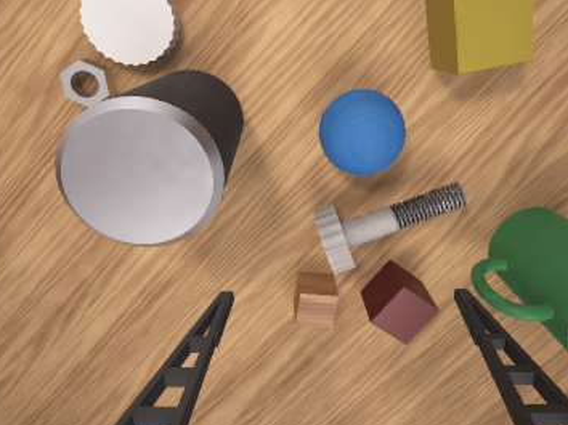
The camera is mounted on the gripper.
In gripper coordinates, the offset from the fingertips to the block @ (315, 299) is 0.016 m to the left, 0.093 m down and 0.118 m forward.
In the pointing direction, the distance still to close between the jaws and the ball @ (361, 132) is 0.096 m.
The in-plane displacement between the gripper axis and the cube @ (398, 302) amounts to 0.046 m to the right and 0.094 m down.
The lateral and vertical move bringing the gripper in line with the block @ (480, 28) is 0.082 m to the right and 0.099 m up.
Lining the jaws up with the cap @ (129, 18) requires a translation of 0.124 m to the left and 0.105 m up.
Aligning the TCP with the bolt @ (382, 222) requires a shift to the right.
